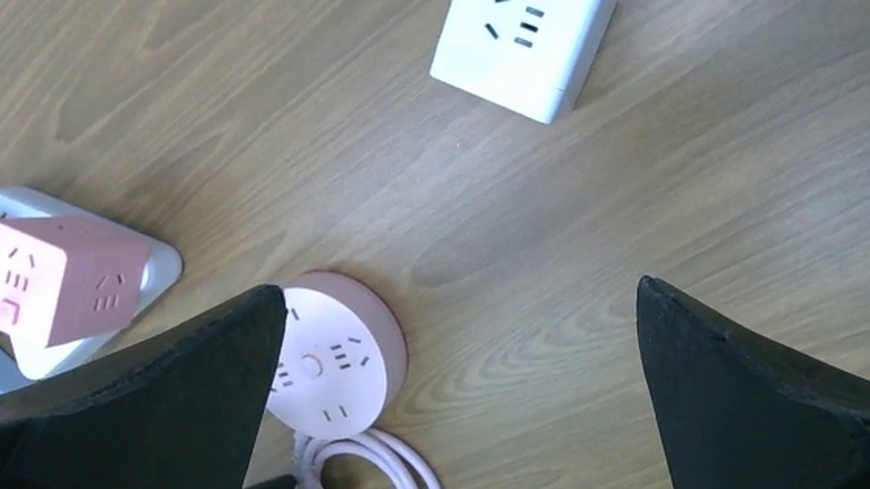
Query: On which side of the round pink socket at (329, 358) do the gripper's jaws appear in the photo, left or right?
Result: right
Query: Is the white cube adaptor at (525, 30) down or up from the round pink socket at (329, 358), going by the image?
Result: up
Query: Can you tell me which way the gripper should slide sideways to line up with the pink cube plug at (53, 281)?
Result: left
